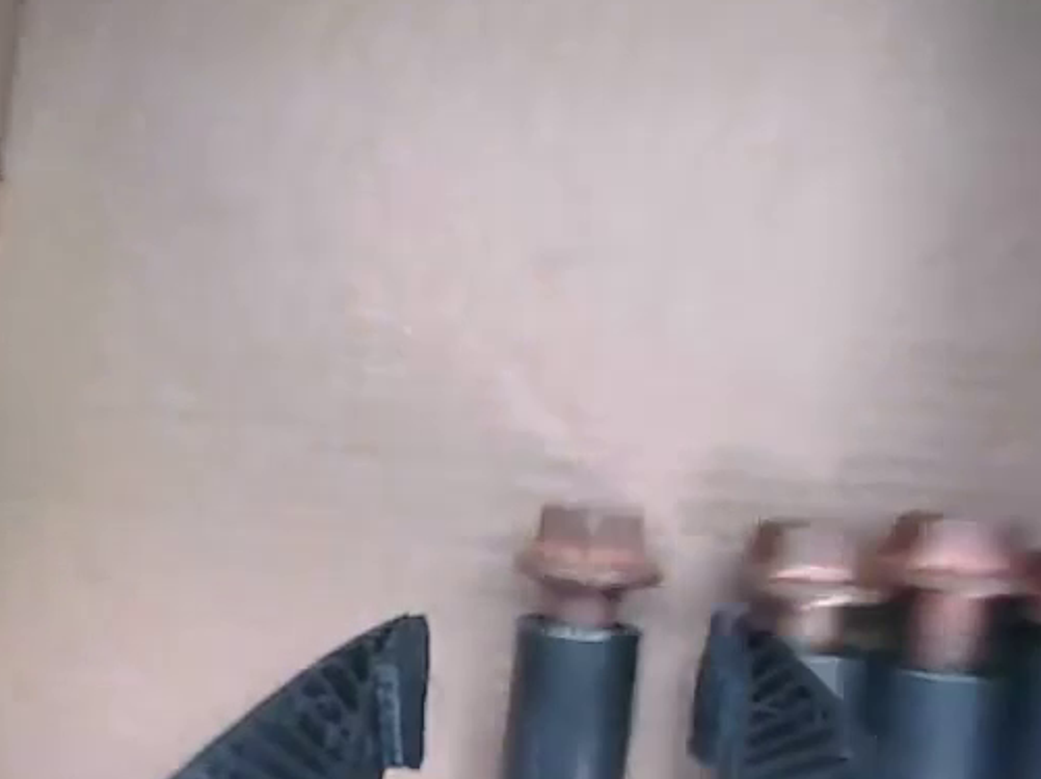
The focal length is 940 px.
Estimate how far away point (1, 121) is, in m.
0.157
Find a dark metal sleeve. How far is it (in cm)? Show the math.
Location: (574, 676)
Edge pixels: (506, 747), (624, 760)
Apparent size = sqrt((624 - 506)^2 + (760 - 747)^2) = 119 px
True size ≈ 1.6 cm
Depth = focal length * true size / apparent size = 940 * 1.6 / 119 = 12.6 cm
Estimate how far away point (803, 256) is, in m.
0.143
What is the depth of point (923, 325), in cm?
14.0
